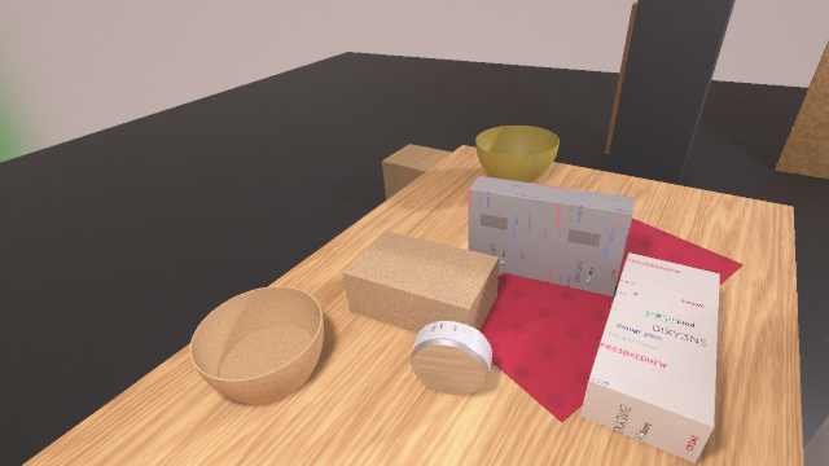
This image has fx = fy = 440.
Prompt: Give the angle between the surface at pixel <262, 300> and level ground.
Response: 81 degrees.

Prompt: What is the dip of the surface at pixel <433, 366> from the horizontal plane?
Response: 90 degrees.

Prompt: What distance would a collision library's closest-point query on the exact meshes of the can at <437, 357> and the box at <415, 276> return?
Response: 0.030 meters.

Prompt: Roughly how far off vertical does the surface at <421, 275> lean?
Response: 90 degrees.

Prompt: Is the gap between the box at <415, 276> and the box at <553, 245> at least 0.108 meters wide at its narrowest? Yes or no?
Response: No.

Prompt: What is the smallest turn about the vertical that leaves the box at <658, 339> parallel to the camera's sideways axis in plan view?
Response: 60 degrees.

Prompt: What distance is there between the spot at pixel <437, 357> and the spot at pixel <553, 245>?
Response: 0.241 meters.

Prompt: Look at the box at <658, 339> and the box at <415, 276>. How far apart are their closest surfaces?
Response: 0.137 meters.

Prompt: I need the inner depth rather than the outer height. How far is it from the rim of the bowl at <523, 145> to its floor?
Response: 0.078 meters.

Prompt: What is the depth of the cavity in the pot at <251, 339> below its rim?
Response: 0.055 meters.

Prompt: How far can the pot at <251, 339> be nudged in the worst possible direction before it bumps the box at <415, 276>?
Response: 0.047 meters.

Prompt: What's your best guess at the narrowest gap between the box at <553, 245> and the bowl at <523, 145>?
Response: 0.185 meters.

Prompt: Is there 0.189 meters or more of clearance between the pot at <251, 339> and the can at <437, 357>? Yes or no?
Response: No.

